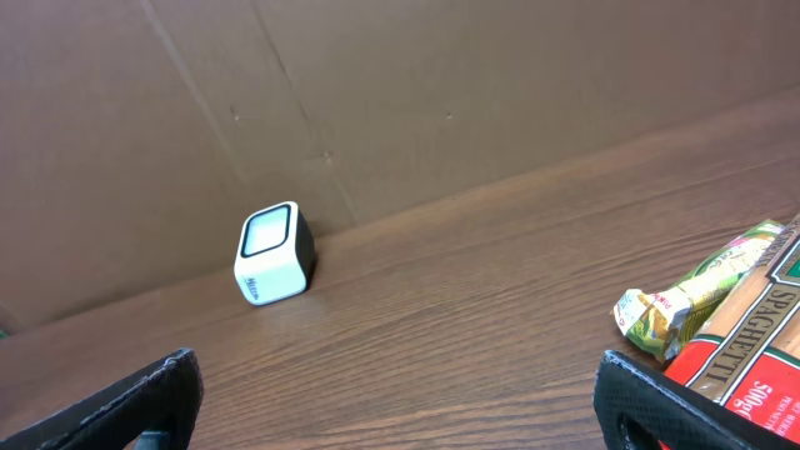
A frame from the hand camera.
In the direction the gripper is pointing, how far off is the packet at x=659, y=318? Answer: 5.2 inches
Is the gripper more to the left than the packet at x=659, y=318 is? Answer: Yes
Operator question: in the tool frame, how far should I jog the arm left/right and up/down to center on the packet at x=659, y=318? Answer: 6.4 inches right / 3.4 inches down
